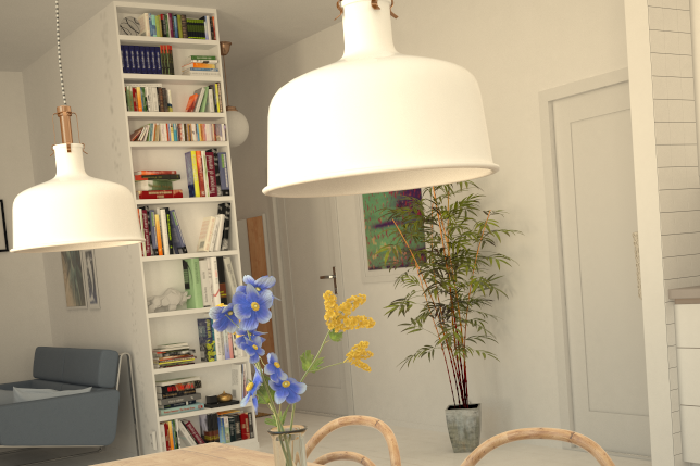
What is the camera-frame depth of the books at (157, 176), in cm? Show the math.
Edges: (134, 176), (179, 175)
Physical span across the view ~ 29.0 cm
Apparent span = sqrt((179 - 134)**2 + (176 - 175)**2) = 45 px
Focal length ~ 960 px
Depth = focal length * physical span / apparent span = 960 * 29.0 / 45 = 618.7 cm
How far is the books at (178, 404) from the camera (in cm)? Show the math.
Edges: (159, 406), (197, 404)
Physical span across the view ~ 24.9 cm
Apparent span = sqrt((197 - 159)**2 + (406 - 404)**2) = 38 px
Depth = focal length * physical span / apparent span = 960 * 24.9 / 38 = 629.1 cm
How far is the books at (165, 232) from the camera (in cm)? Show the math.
Edges: (161, 209), (167, 255)
Physical span across the view ~ 29.7 cm
Apparent span = sqrt((167 - 161)**2 + (255 - 209)**2) = 46 px
Depth = focal length * physical span / apparent span = 960 * 29.7 / 46 = 619.8 cm
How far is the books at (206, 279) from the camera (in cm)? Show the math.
Edges: (205, 257), (210, 305)
Physical span across the view ~ 32.1 cm
Apparent span = sqrt((210 - 205)**2 + (305 - 257)**2) = 48 px
Depth = focal length * physical span / apparent span = 960 * 32.1 / 48 = 642.0 cm
